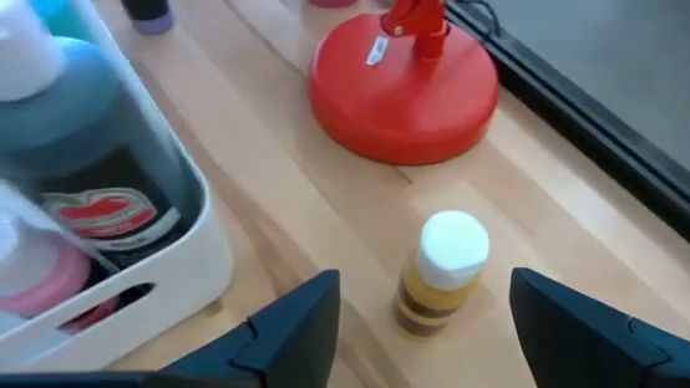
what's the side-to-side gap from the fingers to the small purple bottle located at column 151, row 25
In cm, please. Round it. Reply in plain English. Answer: To be in line with the small purple bottle located at column 151, row 25, the fingertips should slide 21 cm left.
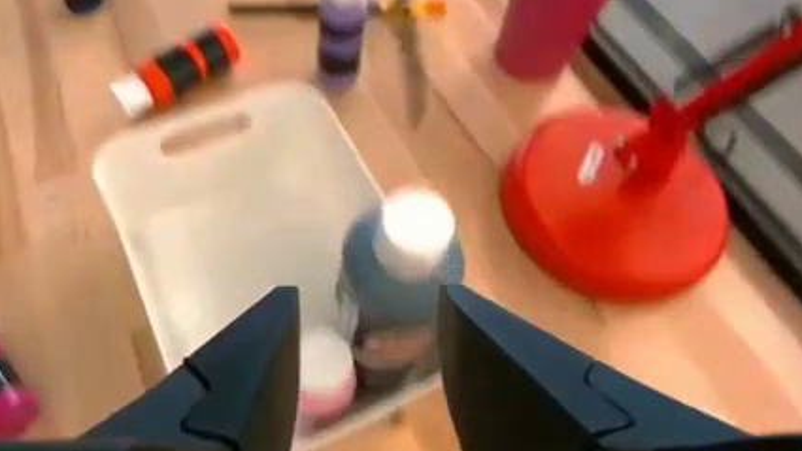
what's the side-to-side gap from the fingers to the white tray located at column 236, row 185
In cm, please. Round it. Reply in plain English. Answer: To be in line with the white tray located at column 236, row 185, the fingertips should slide 7 cm left.
